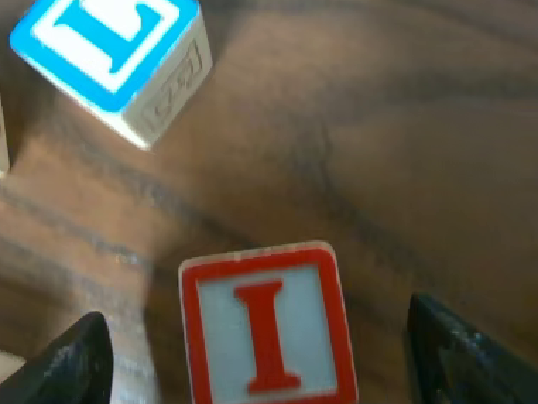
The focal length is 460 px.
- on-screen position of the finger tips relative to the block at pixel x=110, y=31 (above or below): Below.
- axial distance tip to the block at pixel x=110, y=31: 0.027 meters.
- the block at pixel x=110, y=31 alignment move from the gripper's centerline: Left by 0.028 meters and up by 0.059 meters.
